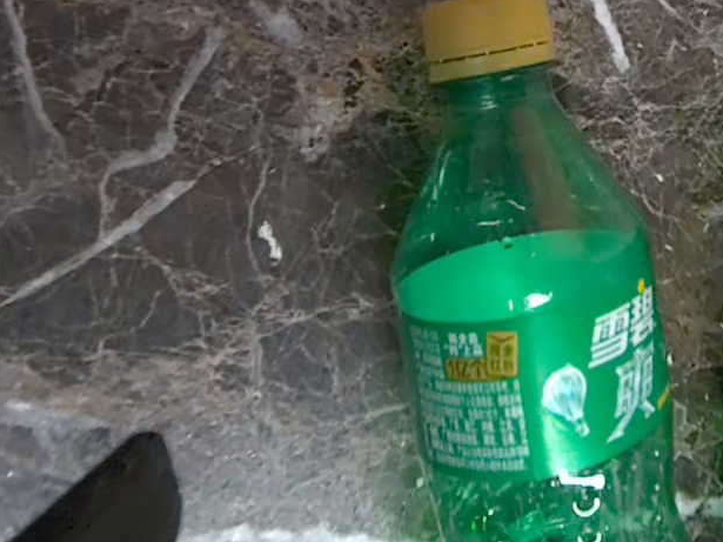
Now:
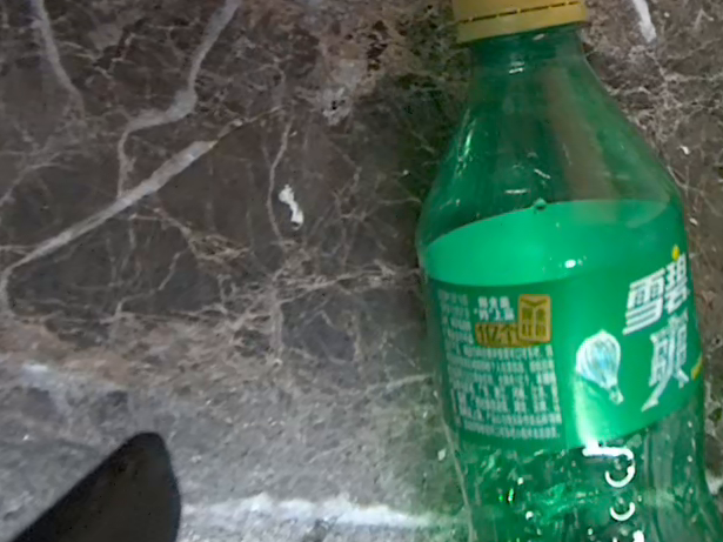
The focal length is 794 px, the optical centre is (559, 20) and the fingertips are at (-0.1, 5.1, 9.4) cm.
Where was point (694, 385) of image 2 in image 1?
[661, 414]
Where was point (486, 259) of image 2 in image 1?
[457, 294]
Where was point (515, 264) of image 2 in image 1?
[485, 299]
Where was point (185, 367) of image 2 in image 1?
[166, 402]
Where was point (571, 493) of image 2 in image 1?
[543, 521]
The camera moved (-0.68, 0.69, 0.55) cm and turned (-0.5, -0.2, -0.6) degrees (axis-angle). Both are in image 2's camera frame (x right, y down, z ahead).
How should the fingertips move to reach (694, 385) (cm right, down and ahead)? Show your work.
In image 1: (661, 414)
Lens distortion: small
Without the rotation = (661, 414) rotated by (0.5, 0.2, 0.6) degrees = (659, 407)
Shift in x = 659 - 694 = -35 px
Pixels from centre = 659 - 559 = 100 px
Depth = (focal length × move right - pixels from centre × move ahead) / shift = (794 × (-0.68) - 100 × 0.55) / (-35) = (-539.92 - 55) / (-35) = -594.92 / (-35) = 17.0 cm
Right of the camera ≈ 2.9 cm
Down from the camera ≈ 7.3 cm
From the fingertips = (right, down, depth) - fingertips = (2.9, 7.3, 17.0) - (-0.1, 5.1, 9.4) = (3.0, 2.2, 7.6) cm
If I closed now, would that point be between the fingertips? no
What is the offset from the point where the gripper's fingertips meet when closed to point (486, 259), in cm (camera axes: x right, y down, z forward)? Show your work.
In image 1: (457, 294)
Lens distortion: small
Without the rotation = (457, 294) rotated by (0.5, 0.2, 0.6) degrees = (457, 285)
Shift in x = 457 - 486 = -29 px
Pixels from centre = 457 - 559 = -102 px
Depth = (focal length × move right - pixels from centre × move ahead) / shift = (794 × (-0.68) - (-102) × 0.55) / (-29) = (-539.92 - (-56.1)) / (-29) = -483.82 / (-29) = 16.7 cm
Right of the camera ≈ -1.5 cm
Down from the camera ≈ 4.7 cm
From the fingertips = (right, down, depth) - fingertips = (-1.5, 4.7, 16.7) - (-0.1, 5.1, 9.4) = (-1.4, -0.4, 7.3) cm
If I closed now, would that point be between the fingertips? no
